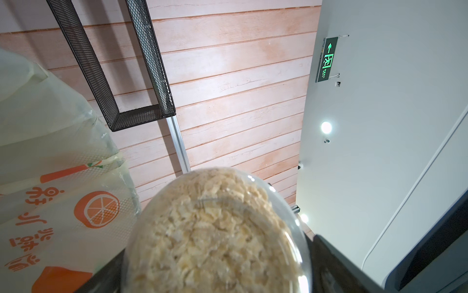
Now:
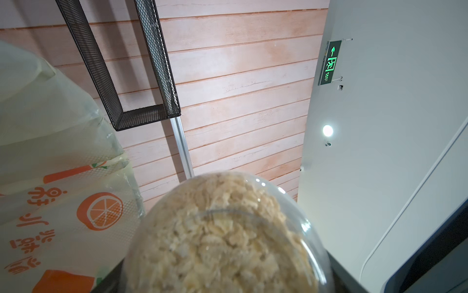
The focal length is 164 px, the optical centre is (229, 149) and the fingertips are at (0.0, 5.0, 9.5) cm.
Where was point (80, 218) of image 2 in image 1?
[77, 217]
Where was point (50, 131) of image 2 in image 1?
[46, 132]
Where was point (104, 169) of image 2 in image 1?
[99, 168]
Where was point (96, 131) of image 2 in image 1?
[90, 131]
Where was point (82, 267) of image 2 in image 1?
[80, 263]
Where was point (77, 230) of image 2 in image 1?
[74, 228]
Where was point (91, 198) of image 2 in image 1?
[87, 196]
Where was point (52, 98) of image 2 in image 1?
[45, 100]
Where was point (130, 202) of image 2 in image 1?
[127, 200]
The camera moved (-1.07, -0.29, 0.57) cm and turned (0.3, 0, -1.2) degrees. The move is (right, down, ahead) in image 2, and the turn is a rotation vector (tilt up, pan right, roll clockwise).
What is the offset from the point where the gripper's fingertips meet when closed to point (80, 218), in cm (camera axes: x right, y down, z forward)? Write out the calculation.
Match in image 1: (77, 217)
Lens distortion: small
Corrected for the turn = (77, 217) rotated by (-0.3, 0, 1.2) degrees = (75, 215)
Disparity in x = 75 − 80 = -5 px, too small to triangulate
Depth ≈ 21.0 cm
Right of the camera ≈ -19.2 cm
Down from the camera ≈ 8.3 cm
From the fingertips = (right, down, depth) − fingertips = (-19.2, 8.3, 21.0) − (0.0, 5.0, 9.5) = (-19.2, 3.3, 11.5) cm
Is that point where the fingertips would close? no
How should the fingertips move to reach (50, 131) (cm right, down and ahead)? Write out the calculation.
Match in image 1: (46, 132)
Lens distortion: small
Corrected for the turn = (46, 132) rotated by (-0.3, 0, 1.2) degrees = (46, 129)
Disparity in x = 46 − 50 = -4 px, too small to triangulate
Depth ≈ 15.4 cm
Right of the camera = (x − centre x) × depth / focal length = (50 − 229) × 15.4 / 164 = -16.8 cm
Down from the camera = (y − centre y) × depth / focal length = (131 − 149) × 15.4 / 164 = -1.7 cm
From the fingertips = (right, down, depth) − fingertips = (-16.8, -1.7, 15.4) − (0.0, 5.0, 9.5) = (-16.8, -6.7, 5.9) cm
Is that point where the fingertips would close? no
